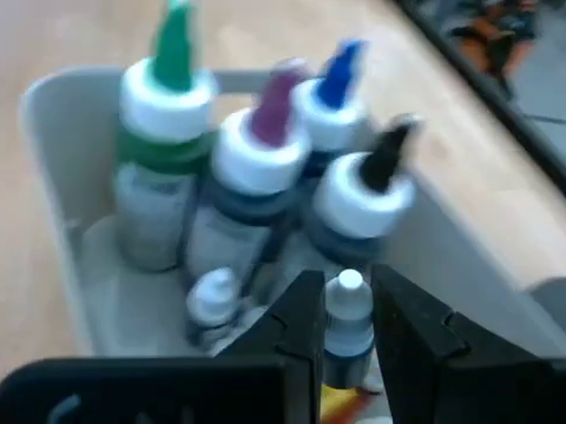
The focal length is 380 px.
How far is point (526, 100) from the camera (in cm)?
271.0
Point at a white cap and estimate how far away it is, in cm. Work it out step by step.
Location: (361, 212)
Opposite edges: (323, 177), (398, 216)
Apparent size = sqrt((398 - 323)**2 + (216 - 177)**2) = 85 px
Actual size ~ 2.9 cm
Depth = focal length * actual size / apparent size = 380 * 2.9 / 85 = 13.0 cm
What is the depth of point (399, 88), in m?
0.413
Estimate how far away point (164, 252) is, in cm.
17.3
